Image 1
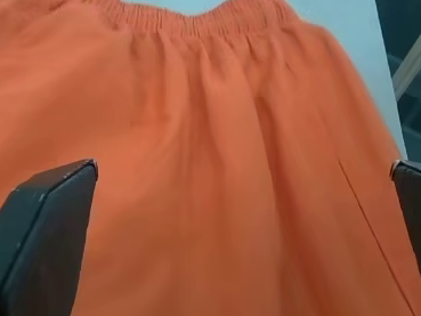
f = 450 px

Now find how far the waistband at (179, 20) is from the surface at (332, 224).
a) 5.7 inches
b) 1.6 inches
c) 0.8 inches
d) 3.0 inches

a

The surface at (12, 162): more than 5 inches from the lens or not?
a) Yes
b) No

a

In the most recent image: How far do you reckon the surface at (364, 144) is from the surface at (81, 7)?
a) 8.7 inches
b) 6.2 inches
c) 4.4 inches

b

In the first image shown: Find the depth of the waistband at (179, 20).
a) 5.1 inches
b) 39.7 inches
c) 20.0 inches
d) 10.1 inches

d

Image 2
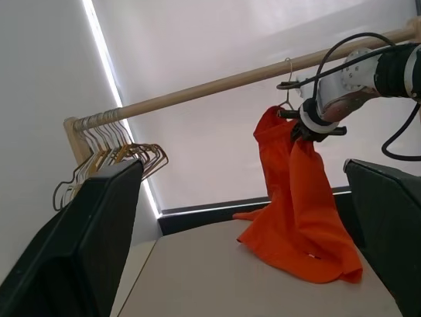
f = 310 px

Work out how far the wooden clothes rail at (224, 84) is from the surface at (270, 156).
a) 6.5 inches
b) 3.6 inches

a

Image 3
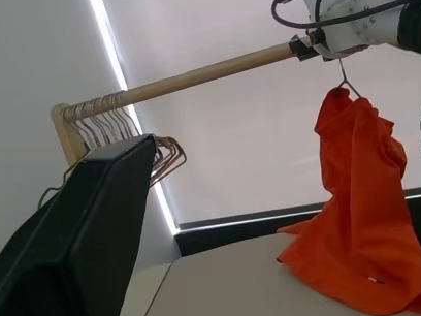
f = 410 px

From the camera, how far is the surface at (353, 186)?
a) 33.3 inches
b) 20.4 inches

b

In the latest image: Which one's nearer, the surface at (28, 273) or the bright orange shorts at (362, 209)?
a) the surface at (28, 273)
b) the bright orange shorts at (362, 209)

a

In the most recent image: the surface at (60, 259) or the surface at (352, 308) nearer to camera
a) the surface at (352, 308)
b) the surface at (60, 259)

b

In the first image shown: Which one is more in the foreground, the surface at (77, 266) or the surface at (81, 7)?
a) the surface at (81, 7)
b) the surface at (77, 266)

b

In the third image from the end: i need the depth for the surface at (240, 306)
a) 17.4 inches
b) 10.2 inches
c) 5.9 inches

c

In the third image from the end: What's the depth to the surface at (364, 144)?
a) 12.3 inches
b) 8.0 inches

b

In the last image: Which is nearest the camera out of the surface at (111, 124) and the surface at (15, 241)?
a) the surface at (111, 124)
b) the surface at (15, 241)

b

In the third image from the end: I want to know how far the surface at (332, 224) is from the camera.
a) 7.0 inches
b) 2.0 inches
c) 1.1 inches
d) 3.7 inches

a

